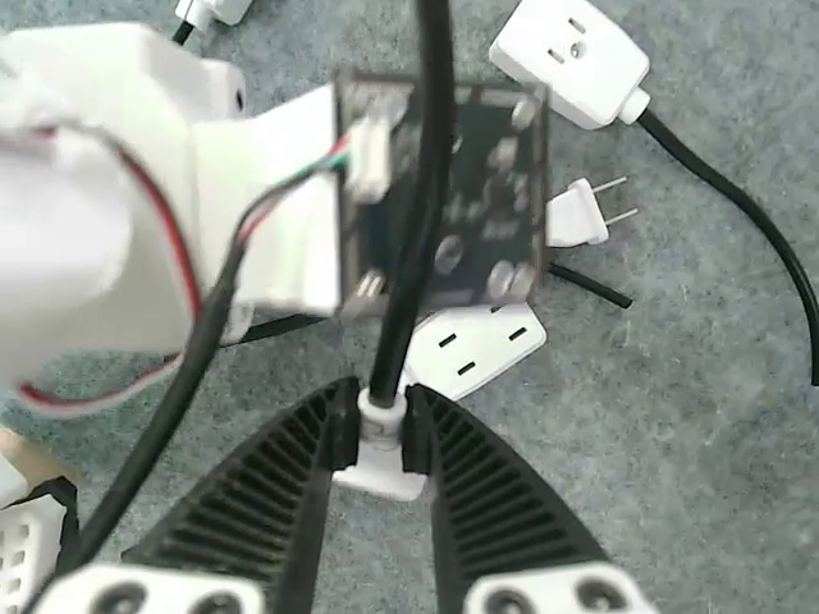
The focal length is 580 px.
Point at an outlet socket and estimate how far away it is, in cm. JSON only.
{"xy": [484, 342], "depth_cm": 20.3}
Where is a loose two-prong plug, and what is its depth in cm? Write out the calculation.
Pixel: (580, 214)
Edges: (589, 182), (593, 244)
Size in the image = √((593 - 589)² + (244 - 182)²) = 62 px
Physical size ≈ 2.2 cm
Distance from the camera = focal length × physical size / size in the image = 580 × 2.2 / 62 = 20.6 cm
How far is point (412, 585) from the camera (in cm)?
23.1
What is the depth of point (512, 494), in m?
0.096
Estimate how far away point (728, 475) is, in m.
0.227
